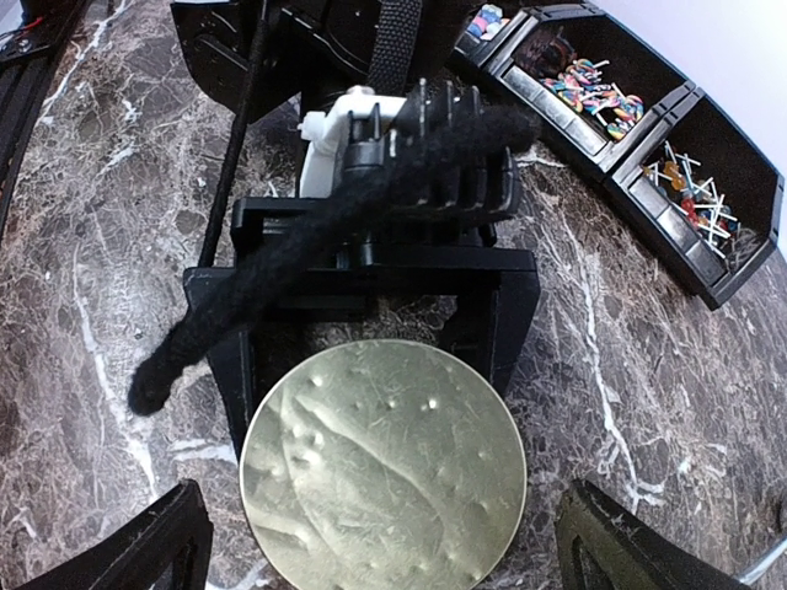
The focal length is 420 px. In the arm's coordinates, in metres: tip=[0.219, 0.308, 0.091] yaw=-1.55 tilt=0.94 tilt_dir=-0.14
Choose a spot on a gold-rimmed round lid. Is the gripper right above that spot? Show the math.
Gold-rimmed round lid: at (384, 455)
Going straight down, the gripper lands at: (375, 509)
Offset right in the picture ≈ 0.002 m
Offset up in the picture ≈ 0.015 m
Picture right, in the arm's axes = (cos(yaw), sin(yaw)) = (cos(-1.55), sin(-1.55)) = (0.021, -1.000)
Picture up, in the arm's axes = (-sin(yaw), cos(yaw)) = (1.000, 0.021)
Move = offset right × picture right + offset up × picture up = 0.002 × (0.021, -1.000) + 0.015 × (1.000, 0.021) = (0.015, -0.002) m
Target = tip + move = (0.219, 0.308) + (0.015, -0.002) = (0.234, 0.306) m
Distance to move = √(0.015² + (-0.002)²) = 0.015 m
Lined up (within 0.02 m)? 0.015 < 0.02, so yes
